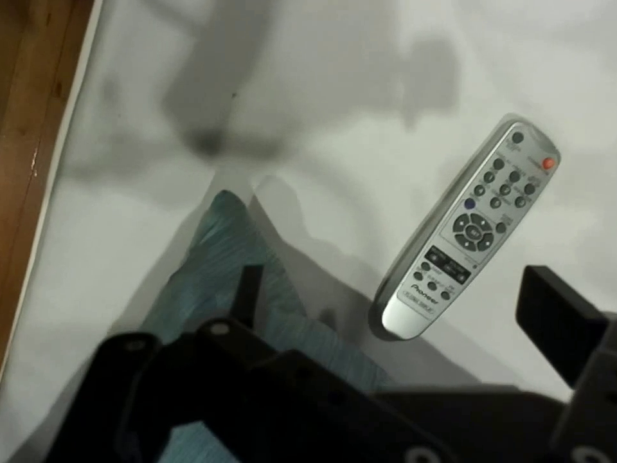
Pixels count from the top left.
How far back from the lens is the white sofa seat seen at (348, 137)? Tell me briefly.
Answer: Looking through the camera, the white sofa seat seen at (348, 137) is about 0.301 m away.
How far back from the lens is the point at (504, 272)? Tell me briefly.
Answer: Looking through the camera, the point at (504, 272) is about 0.335 m away.
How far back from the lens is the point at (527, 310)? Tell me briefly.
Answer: Looking through the camera, the point at (527, 310) is about 0.154 m away.
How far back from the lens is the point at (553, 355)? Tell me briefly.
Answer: Looking through the camera, the point at (553, 355) is about 0.139 m away.
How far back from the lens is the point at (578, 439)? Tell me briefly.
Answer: Looking through the camera, the point at (578, 439) is about 0.073 m away.
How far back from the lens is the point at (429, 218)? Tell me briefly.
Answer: Looking through the camera, the point at (429, 218) is about 0.318 m away.
